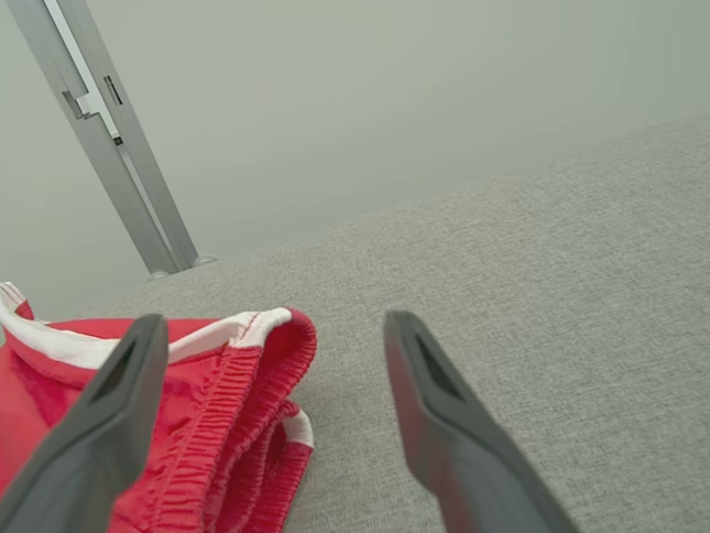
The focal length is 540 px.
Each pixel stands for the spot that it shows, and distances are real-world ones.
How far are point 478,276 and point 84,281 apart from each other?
607 millimetres

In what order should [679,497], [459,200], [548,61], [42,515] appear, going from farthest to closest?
[548,61] → [459,200] → [679,497] → [42,515]

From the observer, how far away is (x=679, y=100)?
74.8 centimetres

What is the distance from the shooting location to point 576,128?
0.74 m

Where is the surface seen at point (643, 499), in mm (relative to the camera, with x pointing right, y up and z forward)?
(93, -76, 192)

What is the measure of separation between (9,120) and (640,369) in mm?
688

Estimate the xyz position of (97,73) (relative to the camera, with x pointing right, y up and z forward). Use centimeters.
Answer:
(-30.2, 23.0, 61.0)

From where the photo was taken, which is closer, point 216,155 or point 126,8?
point 126,8

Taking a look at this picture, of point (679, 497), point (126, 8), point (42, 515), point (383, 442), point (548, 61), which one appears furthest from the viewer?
point (548, 61)

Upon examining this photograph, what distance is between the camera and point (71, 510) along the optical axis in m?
0.06

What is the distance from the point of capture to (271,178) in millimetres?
705

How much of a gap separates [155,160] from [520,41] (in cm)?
45.6

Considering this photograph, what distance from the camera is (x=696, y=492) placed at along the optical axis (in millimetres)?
190

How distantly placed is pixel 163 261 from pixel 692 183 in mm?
599

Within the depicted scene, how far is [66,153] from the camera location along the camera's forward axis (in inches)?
25.31

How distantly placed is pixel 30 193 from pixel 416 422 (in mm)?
723

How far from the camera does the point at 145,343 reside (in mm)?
93

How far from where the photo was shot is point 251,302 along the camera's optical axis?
347mm

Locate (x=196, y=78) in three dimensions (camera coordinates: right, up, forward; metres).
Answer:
(-0.187, 0.223, 0.633)

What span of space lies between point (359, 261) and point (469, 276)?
0.07m

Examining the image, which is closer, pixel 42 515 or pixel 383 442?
pixel 42 515

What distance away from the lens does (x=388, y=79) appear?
0.67m

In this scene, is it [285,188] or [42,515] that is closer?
[42,515]
